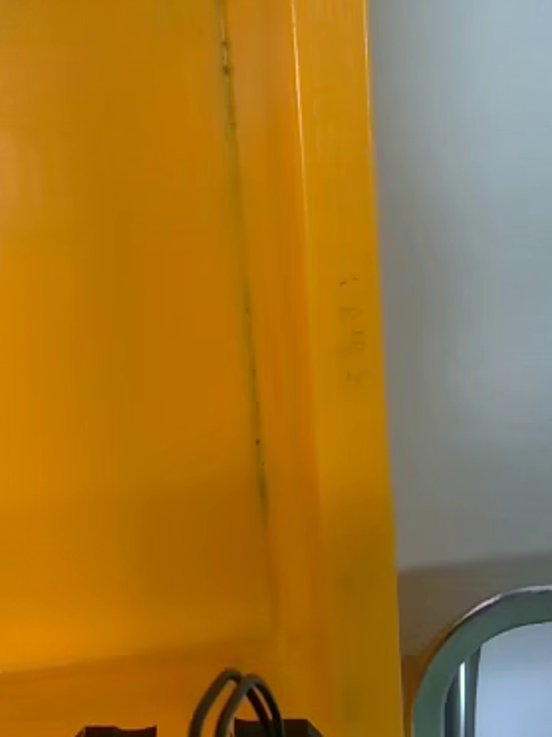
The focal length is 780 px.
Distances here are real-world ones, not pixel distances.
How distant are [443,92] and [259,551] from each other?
14.5cm

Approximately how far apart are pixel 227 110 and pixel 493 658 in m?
0.195

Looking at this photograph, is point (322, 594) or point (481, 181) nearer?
point (322, 594)

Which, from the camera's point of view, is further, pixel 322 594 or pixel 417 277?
pixel 417 277

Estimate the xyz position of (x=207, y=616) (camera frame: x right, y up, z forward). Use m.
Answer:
(-0.022, -0.079, 0.246)

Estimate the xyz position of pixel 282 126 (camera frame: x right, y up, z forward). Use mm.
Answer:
(1, 49, 160)

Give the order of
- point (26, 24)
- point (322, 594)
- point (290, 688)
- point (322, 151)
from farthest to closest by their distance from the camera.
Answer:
point (290, 688), point (26, 24), point (322, 594), point (322, 151)

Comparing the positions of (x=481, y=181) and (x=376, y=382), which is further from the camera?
(x=481, y=181)

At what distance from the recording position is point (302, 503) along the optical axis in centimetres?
19.0

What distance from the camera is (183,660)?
0.245 meters

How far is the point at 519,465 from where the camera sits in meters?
0.253

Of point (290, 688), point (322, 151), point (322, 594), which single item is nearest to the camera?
point (322, 151)

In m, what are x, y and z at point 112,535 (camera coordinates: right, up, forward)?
(-0.050, -0.051, 0.235)

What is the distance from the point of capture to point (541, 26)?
0.224 meters

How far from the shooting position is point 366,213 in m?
0.158

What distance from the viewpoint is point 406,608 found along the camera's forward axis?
25.9 centimetres

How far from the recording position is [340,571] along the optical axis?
0.176 m

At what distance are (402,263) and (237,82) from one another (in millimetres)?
70

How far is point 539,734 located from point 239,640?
0.372 ft

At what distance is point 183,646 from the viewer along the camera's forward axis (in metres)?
0.247

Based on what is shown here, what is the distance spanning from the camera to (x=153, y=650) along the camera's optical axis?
24.6 centimetres

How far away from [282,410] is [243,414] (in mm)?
31

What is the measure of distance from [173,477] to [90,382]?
3.9 cm
